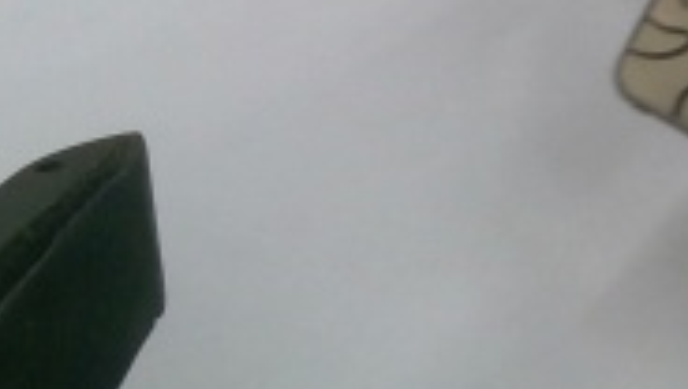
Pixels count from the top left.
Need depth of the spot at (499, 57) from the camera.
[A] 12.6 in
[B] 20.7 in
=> [A]
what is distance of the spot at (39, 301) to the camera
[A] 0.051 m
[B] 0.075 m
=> [B]
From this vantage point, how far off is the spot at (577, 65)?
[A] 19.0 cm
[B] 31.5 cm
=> [B]
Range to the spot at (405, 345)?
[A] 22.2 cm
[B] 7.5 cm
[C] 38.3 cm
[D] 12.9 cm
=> [A]
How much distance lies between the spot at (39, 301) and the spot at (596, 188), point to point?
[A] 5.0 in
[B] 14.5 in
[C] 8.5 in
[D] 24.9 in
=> [C]
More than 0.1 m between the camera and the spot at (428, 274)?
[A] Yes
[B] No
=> [A]
